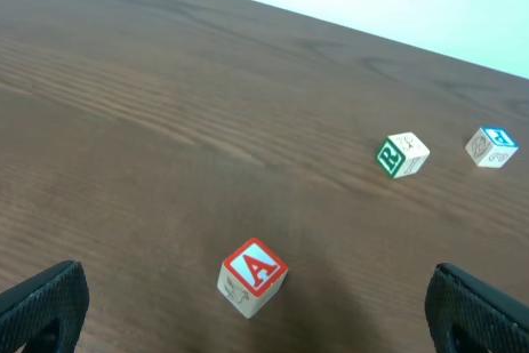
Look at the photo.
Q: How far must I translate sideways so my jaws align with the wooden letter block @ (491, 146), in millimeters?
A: right by 235 mm
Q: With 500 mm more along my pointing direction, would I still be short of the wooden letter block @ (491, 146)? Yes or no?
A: no
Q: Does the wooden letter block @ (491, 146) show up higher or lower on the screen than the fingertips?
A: higher
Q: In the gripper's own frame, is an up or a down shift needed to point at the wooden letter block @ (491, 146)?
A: down
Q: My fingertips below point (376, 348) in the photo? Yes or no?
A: no
